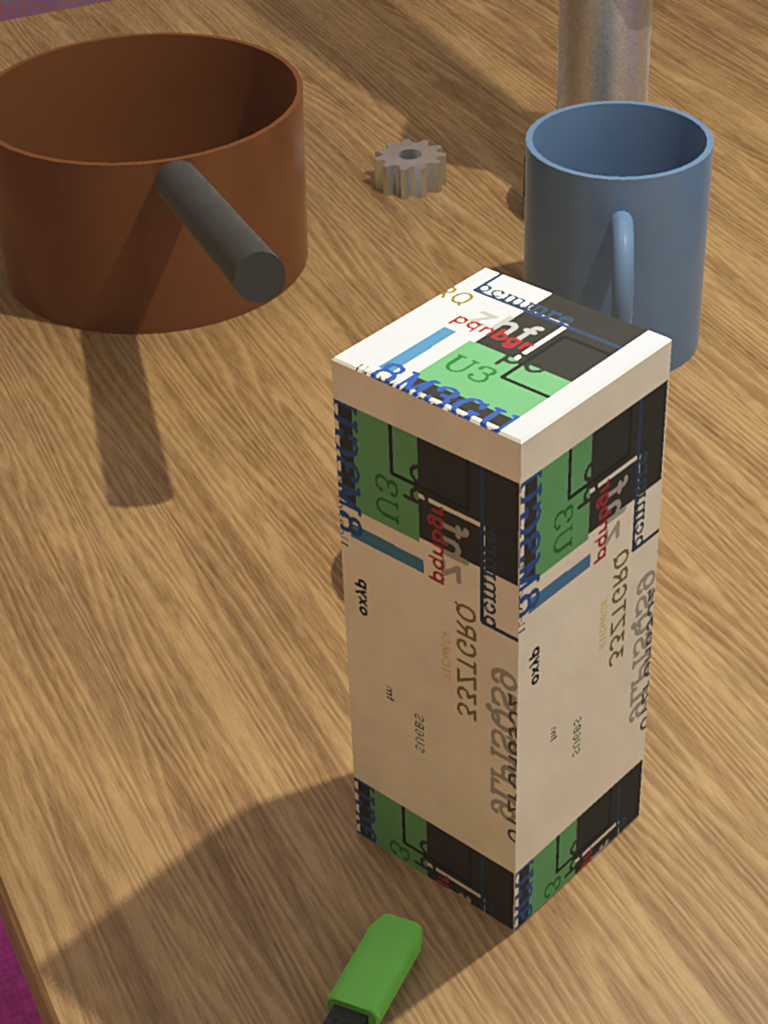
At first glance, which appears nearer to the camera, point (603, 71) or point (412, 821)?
point (412, 821)

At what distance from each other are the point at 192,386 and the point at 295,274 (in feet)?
0.374

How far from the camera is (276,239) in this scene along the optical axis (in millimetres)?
972

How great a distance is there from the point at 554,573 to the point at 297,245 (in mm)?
476

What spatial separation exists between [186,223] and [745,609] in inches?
11.86

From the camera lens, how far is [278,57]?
1009 millimetres

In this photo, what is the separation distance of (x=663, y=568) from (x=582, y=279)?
0.537 feet

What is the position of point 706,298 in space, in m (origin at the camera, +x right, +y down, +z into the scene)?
(0.167, -0.110, 0.975)

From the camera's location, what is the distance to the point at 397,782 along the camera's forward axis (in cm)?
63.7

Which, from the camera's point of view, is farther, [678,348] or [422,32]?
[422,32]

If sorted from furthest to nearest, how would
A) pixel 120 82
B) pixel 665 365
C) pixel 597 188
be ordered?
pixel 120 82
pixel 597 188
pixel 665 365

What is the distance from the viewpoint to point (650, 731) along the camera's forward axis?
0.709 meters

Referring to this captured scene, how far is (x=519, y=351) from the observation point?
556 mm

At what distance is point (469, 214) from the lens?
1061 mm

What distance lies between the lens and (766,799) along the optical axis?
67.8 cm

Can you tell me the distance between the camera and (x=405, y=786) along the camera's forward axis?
63.5 cm

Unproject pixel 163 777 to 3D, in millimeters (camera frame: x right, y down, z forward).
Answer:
(-81, 98, 697)
